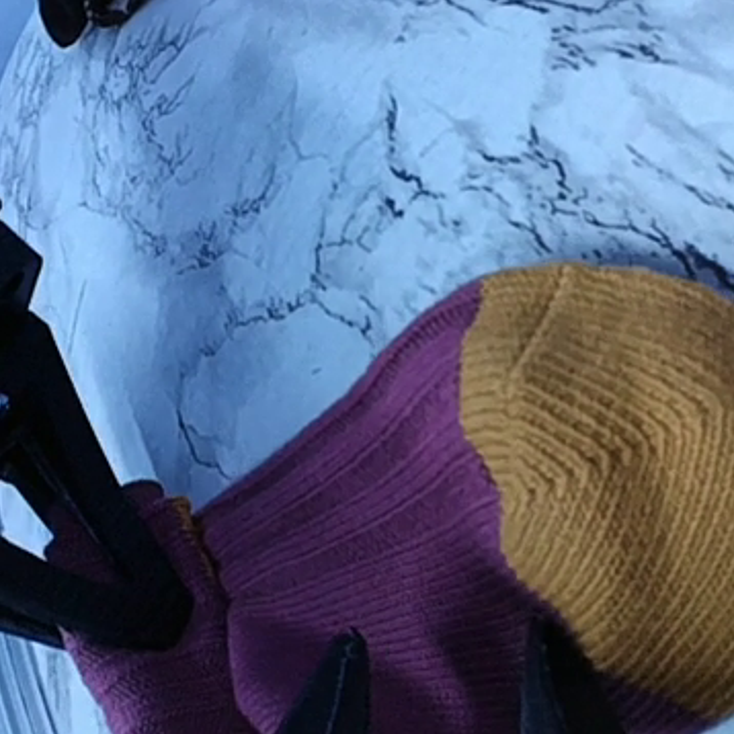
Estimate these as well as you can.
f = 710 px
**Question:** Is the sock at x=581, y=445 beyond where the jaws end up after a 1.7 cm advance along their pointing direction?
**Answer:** No.

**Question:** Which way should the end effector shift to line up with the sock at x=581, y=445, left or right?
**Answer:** Right.

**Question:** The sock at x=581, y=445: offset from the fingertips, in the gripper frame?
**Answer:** Right by 1.7 cm, up by 3.5 cm and forward by 0.7 cm.

